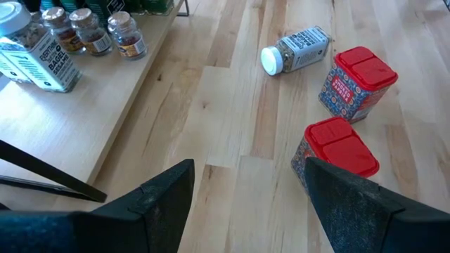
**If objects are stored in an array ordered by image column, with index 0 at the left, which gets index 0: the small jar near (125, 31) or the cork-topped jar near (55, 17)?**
The cork-topped jar.

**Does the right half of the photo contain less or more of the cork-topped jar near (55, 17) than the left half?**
Less.

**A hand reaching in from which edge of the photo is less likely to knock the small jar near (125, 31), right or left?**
Right.

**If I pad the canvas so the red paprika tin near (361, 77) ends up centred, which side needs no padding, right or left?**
Left.

